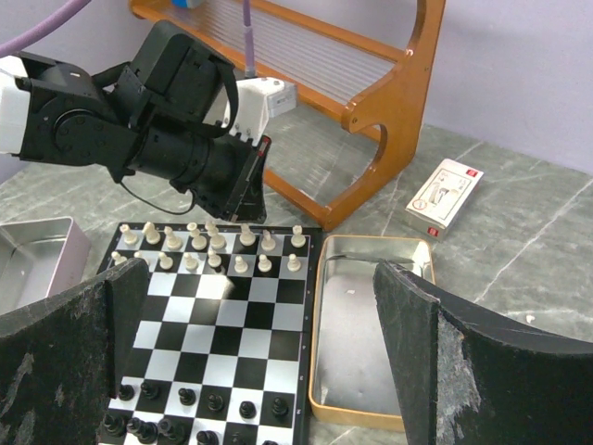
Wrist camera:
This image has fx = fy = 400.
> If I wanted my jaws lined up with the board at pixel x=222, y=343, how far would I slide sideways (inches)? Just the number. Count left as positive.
2.0
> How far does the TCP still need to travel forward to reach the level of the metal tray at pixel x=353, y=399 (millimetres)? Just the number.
38
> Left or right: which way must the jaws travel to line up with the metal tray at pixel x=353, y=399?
right
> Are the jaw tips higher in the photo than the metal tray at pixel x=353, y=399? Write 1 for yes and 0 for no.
1
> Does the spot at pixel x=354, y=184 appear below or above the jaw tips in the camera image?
above
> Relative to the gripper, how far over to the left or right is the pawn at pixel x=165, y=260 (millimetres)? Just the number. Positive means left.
131
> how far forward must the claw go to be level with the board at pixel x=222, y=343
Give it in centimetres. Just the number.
9.5
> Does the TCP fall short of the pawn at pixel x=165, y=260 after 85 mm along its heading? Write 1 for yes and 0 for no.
1
